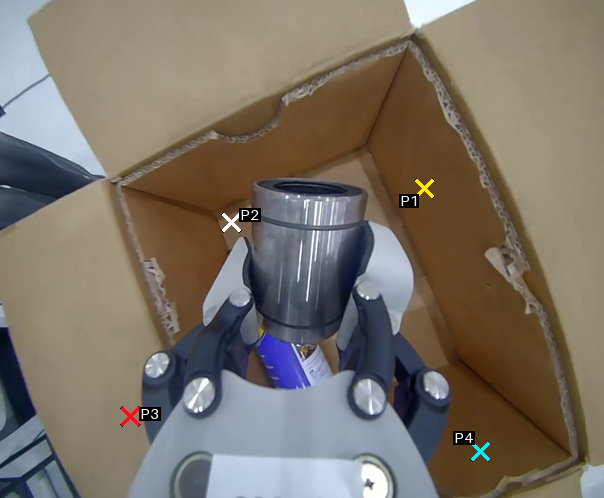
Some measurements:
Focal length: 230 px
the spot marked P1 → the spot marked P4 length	21.7cm
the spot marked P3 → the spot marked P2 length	21.6cm
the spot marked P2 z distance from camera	30.4cm
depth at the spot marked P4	15.3cm
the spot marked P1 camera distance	19.7cm
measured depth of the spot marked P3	14.6cm
